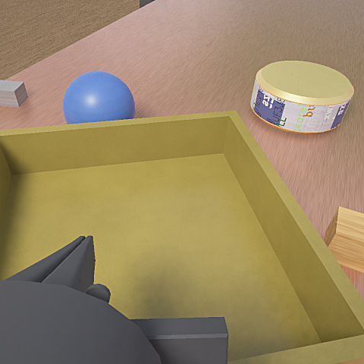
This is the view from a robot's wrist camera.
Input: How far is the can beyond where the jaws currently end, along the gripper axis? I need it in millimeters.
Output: 163 millimetres
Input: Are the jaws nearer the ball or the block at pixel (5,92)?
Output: the ball
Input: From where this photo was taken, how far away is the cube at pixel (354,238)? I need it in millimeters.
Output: 177 millimetres
